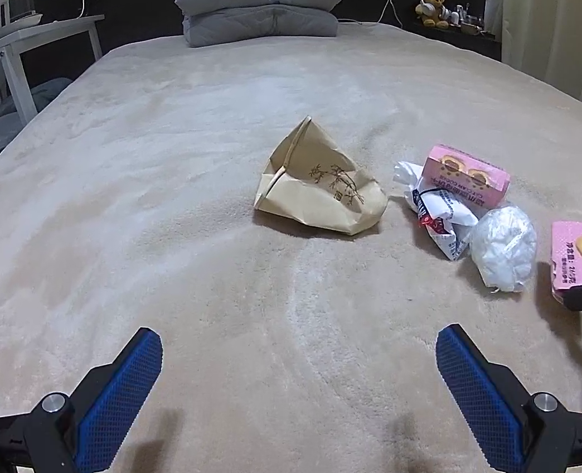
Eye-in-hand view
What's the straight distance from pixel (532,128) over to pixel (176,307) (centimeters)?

Straight line: 57.0 centimeters.

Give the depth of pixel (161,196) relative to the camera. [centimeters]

Somewhere near 28.7 centimeters.

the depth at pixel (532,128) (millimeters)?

The camera is 443 millimeters from pixel (532,128).

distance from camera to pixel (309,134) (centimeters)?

Somewhere near 23.5 centimeters.

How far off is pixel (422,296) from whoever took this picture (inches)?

About 8.0 inches from the camera.

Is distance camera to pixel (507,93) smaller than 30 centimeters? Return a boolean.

false

